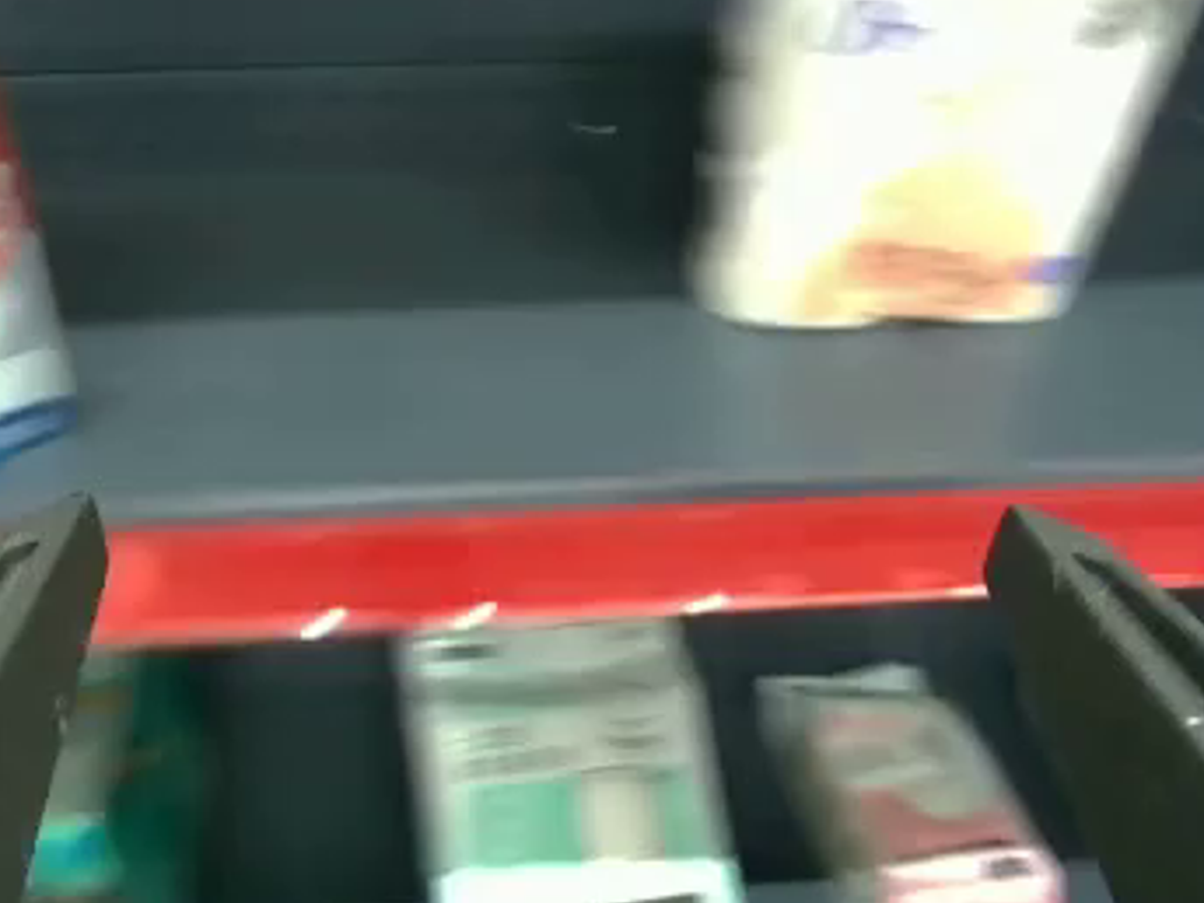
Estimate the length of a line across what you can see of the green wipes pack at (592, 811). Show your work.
Real size ≈ 17.9 cm
Edges: (424, 838), (714, 793)
Size in the image = sqrt((714 - 424)^2 + (838 - 793)^2) = 293 px
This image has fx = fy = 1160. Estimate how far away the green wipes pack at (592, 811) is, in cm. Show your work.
Distance = focal length * real size / size in the image = 1160 * 17.9 / 293 = 70.9 cm
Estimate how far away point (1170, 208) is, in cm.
55.6
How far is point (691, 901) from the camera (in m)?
0.687
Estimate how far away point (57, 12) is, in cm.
57.1
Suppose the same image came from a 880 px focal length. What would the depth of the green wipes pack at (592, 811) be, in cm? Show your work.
Distance = focal length * real size / size in the image = 880 * 17.9 / 293 = 53.8 cm
